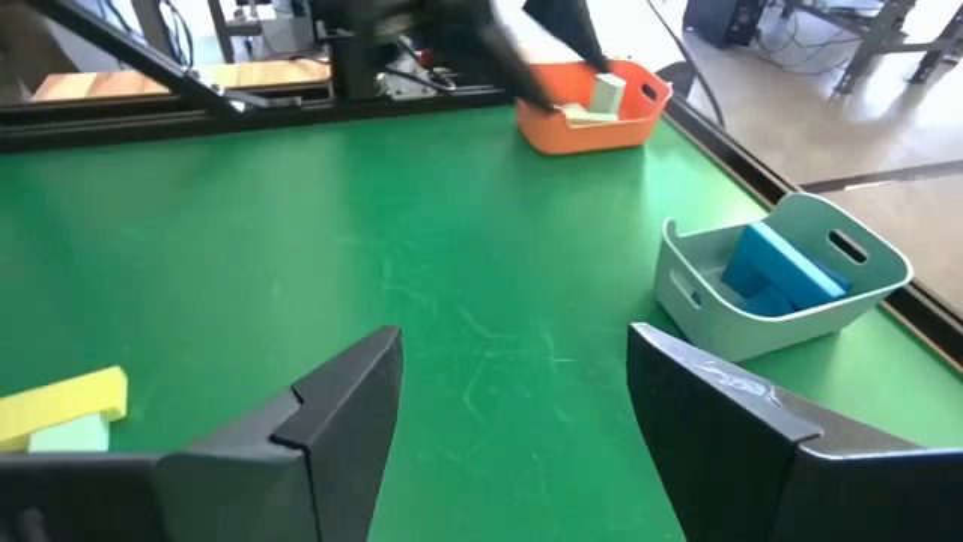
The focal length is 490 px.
Image-frame vertical shift to point the gripper at the pale mint block at [82, 435]: Down
the orange bin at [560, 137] side relative to gripper (left/right): Right
L/R offset from the gripper to the yellow block at [92, 393]: Left 23.3 centimetres
fingertips to the pale mint block at [82, 435] along approach axis: 11.7 centimetres
forward distance from fingertips along the gripper's axis to the blue block at [771, 262]: 22.5 centimetres
measured depth of the orange bin: 48.6 centimetres
lateral gap from the gripper to the pale mint block at [82, 435]: Left 22.5 centimetres
